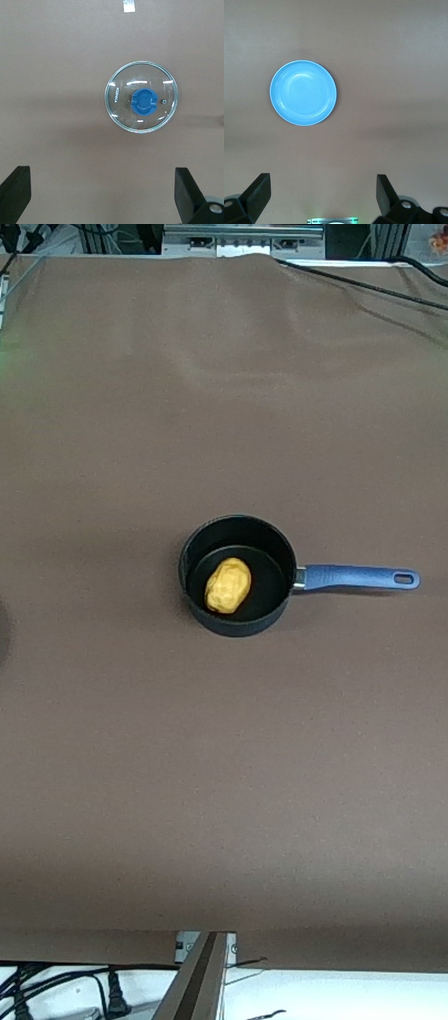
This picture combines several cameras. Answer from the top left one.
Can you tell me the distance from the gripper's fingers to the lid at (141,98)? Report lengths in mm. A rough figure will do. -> 377
